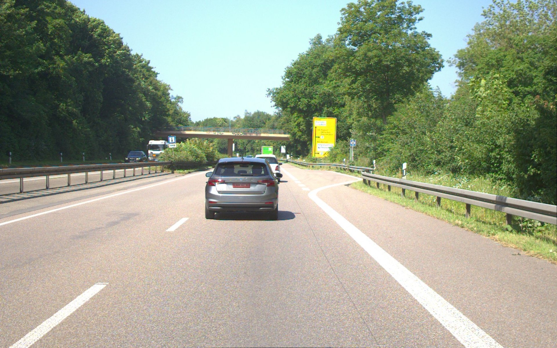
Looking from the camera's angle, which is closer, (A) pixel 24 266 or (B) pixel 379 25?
(A) pixel 24 266

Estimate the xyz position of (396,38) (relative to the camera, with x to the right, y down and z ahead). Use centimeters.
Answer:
(811, -884, 6712)

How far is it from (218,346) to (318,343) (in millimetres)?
856

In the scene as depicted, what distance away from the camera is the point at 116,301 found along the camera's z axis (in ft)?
34.1

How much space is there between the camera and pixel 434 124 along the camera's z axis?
1608 inches

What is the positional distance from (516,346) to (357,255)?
7328 mm

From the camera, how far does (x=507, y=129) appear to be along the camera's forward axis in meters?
27.3

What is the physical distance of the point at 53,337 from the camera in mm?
8355

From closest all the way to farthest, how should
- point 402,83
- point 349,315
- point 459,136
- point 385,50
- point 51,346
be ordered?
point 51,346
point 349,315
point 459,136
point 385,50
point 402,83

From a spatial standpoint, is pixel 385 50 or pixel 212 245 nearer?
pixel 212 245

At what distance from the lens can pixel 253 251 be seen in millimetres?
15808

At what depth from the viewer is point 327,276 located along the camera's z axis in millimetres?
12678

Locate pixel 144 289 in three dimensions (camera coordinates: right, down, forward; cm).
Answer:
(-150, 134, 1128)

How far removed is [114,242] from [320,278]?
5.68m

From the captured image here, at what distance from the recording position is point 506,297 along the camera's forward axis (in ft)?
35.9

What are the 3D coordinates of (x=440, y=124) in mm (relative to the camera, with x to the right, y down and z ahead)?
(6704, -1852, 40678)

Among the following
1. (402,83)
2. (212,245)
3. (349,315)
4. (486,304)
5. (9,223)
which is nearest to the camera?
(349,315)

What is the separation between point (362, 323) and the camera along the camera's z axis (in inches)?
361

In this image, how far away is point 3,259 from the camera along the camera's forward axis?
14.2 metres

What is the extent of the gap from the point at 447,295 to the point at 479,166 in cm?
2117

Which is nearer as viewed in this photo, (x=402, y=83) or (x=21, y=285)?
(x=21, y=285)

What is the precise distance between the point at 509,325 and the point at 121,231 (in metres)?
11.4

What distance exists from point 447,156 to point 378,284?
24.1 metres
